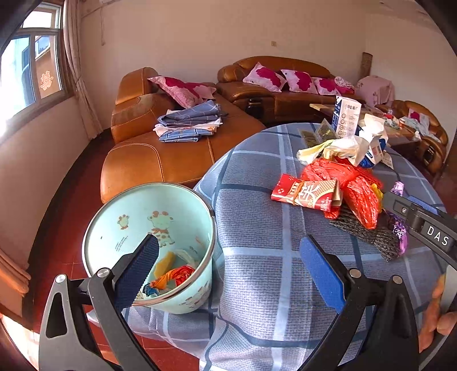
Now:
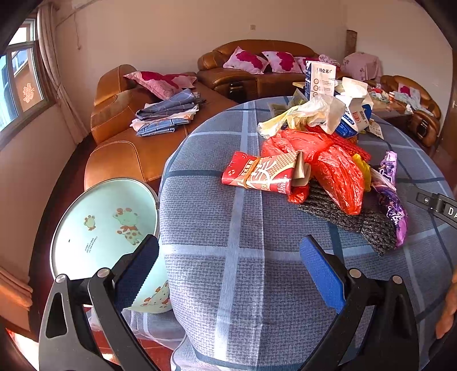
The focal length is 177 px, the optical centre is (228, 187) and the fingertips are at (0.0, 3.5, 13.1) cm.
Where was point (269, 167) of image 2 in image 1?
[313, 190]
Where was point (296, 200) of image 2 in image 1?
[332, 216]
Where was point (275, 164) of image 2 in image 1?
[318, 188]
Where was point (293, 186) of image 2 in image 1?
[331, 205]
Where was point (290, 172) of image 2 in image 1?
[330, 195]
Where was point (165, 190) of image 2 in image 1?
[221, 200]
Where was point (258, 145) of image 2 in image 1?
[295, 168]
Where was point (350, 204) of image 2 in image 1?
[368, 221]
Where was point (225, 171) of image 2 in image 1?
[274, 189]
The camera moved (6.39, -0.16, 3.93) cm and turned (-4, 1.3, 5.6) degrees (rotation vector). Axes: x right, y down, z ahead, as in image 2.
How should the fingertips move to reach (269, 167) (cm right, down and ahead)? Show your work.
In image 1: (313, 190)
Lens distortion: too large to triangulate
Depth by eye ~ 17.2 cm
Right of the camera = (x - centre x) * depth / focal length = (269 - 228) * 17.2 / 177 = 4.0 cm
Down from the camera = (y - centre y) * depth / focal length = (167 - 187) * 17.2 / 177 = -1.9 cm
From the fingertips = (right, down, depth) - fingertips = (4.0, -1.9, 17.2) - (0.0, 3.5, 13.1) = (4.0, -5.4, 4.1) cm
If I closed now, would that point be between the fingertips? no
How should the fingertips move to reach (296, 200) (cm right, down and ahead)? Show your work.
In image 1: (332, 216)
Lens distortion: too large to triangulate
Depth by eye ~ 15.9 cm
Right of the camera ~ 6.5 cm
Down from the camera ~ 1.2 cm
From the fingertips = (right, down, depth) - fingertips = (6.5, 1.2, 15.9) - (0.0, 3.5, 13.1) = (6.5, -2.3, 2.8) cm
If I closed now, would that point be between the fingertips? no
